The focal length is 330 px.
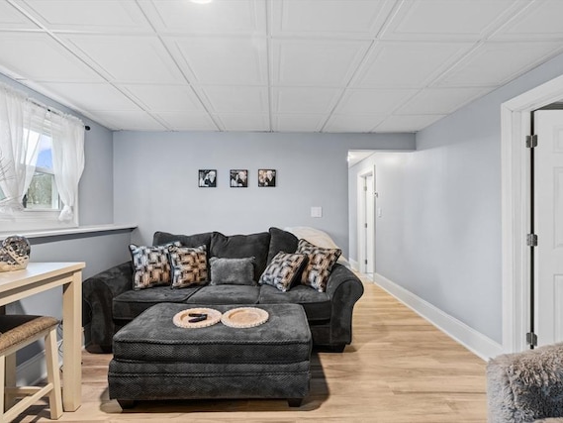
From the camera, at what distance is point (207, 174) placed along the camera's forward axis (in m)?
4.20

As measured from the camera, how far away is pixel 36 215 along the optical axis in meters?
2.82

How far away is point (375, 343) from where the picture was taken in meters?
3.20

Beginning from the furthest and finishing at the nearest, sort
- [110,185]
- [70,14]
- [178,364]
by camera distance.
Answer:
1. [110,185]
2. [178,364]
3. [70,14]

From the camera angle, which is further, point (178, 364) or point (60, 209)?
point (60, 209)

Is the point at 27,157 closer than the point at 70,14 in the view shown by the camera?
No

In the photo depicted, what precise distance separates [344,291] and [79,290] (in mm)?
2069

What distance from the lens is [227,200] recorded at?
424 cm

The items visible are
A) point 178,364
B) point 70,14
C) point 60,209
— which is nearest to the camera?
point 70,14

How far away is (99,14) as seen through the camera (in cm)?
172

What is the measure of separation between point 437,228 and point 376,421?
7.77 feet

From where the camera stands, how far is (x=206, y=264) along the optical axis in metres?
3.57

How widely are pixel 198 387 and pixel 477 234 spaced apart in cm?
267

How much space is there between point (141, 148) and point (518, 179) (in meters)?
3.98

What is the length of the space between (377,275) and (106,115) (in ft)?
15.3

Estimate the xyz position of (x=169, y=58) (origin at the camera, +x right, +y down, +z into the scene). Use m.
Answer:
(-0.74, -1.01, 2.21)

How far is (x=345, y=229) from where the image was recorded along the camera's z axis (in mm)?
4307

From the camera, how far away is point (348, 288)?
298 cm

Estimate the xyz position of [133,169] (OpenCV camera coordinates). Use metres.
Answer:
(-1.87, -0.52, 4.17)

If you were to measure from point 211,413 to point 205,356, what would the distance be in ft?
1.24

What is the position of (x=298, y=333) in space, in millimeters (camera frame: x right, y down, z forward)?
(111, 802, 2187)

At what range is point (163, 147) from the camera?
4.19 meters
